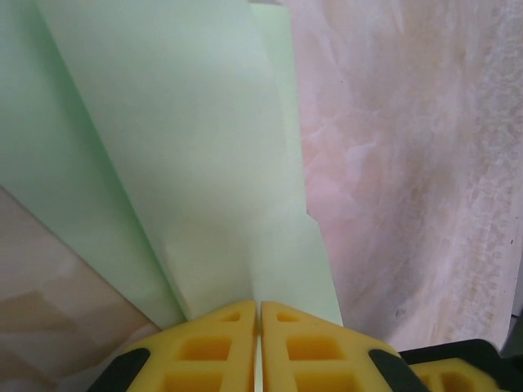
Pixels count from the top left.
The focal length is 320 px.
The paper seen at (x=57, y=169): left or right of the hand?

Left.

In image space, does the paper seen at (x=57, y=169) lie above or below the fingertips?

Above.

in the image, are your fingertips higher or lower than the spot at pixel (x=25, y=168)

Lower.

